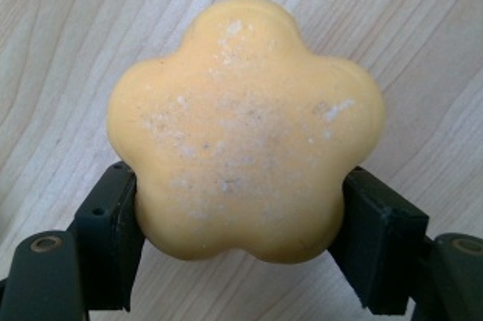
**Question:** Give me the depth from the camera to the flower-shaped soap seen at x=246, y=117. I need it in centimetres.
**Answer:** 7.1 cm.

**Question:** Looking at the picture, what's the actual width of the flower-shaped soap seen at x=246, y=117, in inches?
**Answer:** 2.4 in.

